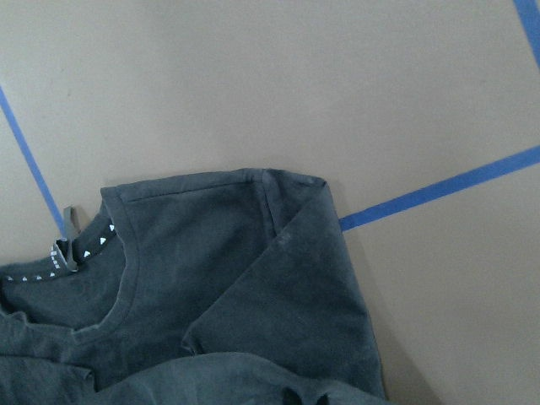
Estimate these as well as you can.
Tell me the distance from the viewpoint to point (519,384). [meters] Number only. 0.261
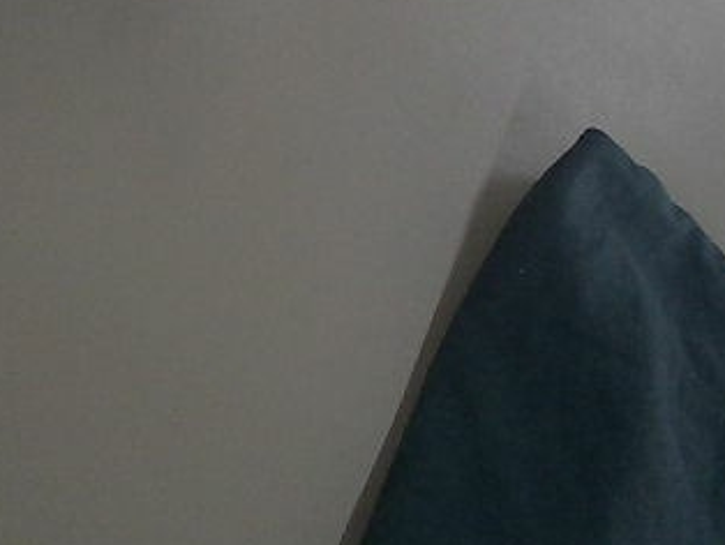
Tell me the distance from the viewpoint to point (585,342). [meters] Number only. 0.365
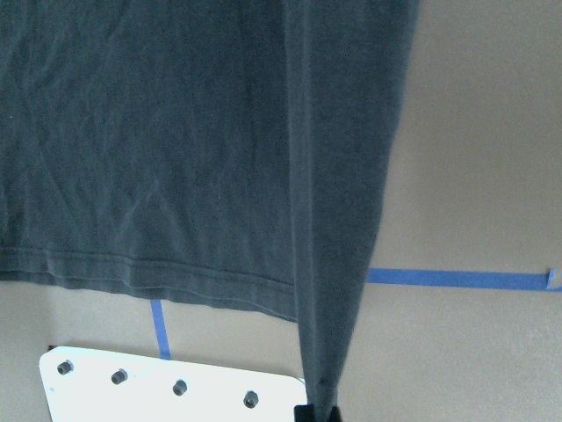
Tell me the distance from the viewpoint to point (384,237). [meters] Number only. 0.244
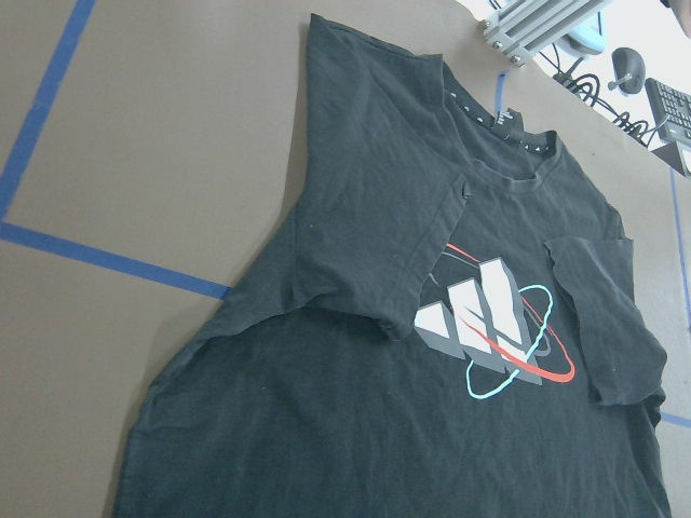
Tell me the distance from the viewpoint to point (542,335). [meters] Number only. 0.509
